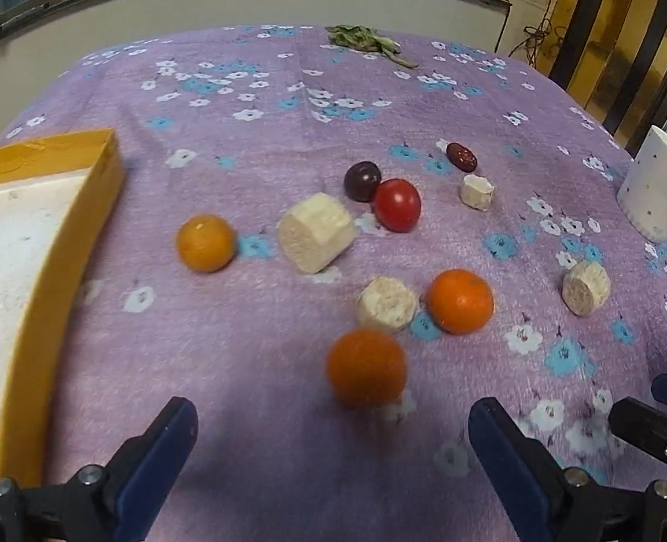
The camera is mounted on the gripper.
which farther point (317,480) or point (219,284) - point (219,284)
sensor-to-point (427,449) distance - 6 inches
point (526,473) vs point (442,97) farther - point (442,97)
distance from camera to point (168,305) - 7 inches
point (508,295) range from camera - 8 inches
